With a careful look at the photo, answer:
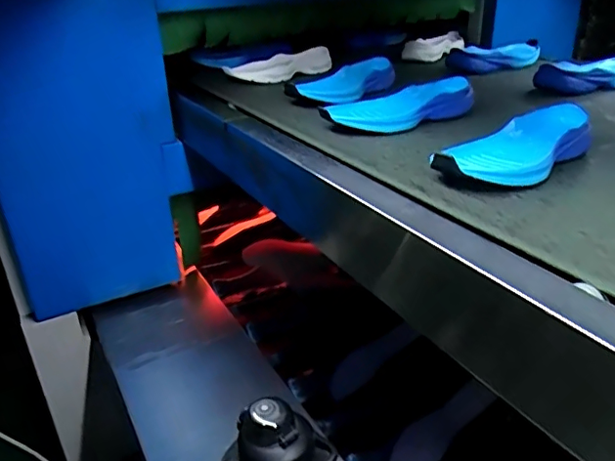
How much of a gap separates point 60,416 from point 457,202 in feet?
3.408

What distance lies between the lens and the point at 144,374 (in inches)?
36.95

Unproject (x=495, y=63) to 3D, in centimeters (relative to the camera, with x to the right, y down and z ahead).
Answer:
(37.9, -33.7, 109.7)

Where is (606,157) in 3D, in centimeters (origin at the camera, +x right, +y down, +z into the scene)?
(35.3, -8.6, 64.0)

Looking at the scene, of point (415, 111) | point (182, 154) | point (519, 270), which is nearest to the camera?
point (519, 270)

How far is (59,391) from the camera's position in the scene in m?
1.157

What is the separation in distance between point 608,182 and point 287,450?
0.426m

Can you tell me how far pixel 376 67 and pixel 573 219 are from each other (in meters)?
0.575

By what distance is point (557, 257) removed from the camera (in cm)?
42.4

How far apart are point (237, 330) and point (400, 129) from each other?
0.520 metres

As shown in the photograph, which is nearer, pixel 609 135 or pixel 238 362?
pixel 609 135

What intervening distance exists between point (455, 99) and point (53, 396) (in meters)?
1.002

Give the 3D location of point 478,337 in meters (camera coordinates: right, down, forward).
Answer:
(0.214, 0.134, 0.679)

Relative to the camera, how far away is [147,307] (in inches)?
43.68

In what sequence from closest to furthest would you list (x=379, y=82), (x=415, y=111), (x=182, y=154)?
(x=415, y=111) < (x=379, y=82) < (x=182, y=154)

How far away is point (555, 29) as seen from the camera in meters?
1.475

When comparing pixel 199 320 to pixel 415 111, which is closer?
pixel 415 111

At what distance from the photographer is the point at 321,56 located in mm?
1164

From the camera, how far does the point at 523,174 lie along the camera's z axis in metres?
0.551

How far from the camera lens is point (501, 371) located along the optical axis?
692mm

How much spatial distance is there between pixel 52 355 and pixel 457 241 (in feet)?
3.117

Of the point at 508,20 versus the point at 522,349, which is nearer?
the point at 522,349

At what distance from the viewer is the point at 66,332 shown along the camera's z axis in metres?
1.078
